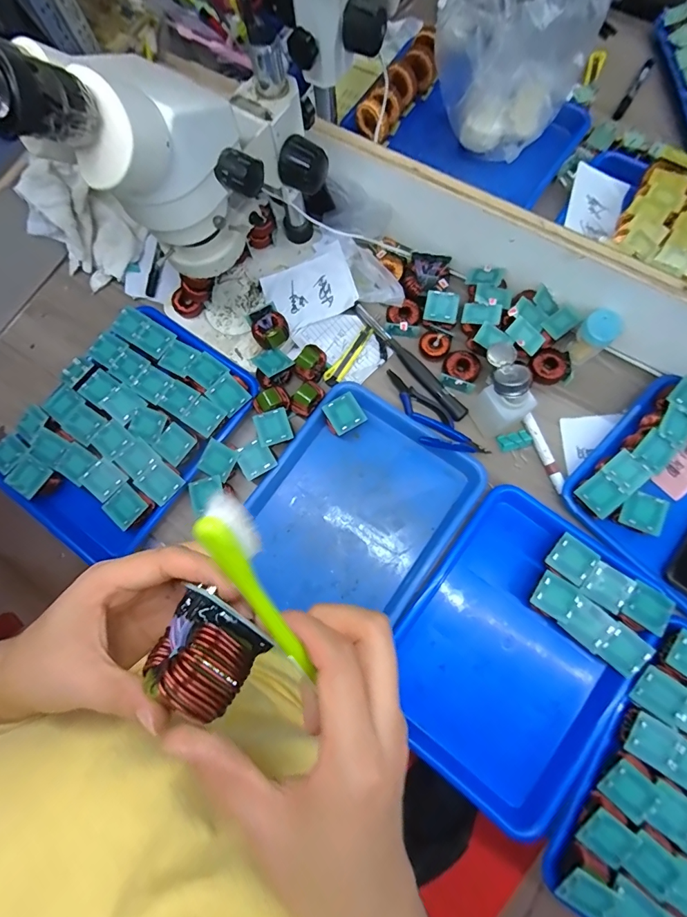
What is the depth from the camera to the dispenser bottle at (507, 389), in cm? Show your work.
Edge pixels: (514, 346), (488, 437)
Actual size across the view ≈ 12.2 cm
Size in the image = √((514 - 488)² + (437 - 346)²) = 95 px
Focal length ≈ 410 px
Depth = focal length · actual size / size in the image = 410 · 12.2 / 95 = 52.7 cm
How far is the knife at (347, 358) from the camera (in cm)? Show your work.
Edge pixels: (372, 330), (326, 383)
Actual size across the view ≈ 10.4 cm
Size in the image = √((372 - 326)² + (383 - 330)²) = 70 px
Depth = focal length · actual size / size in the image = 410 · 10.4 / 70 = 60.9 cm
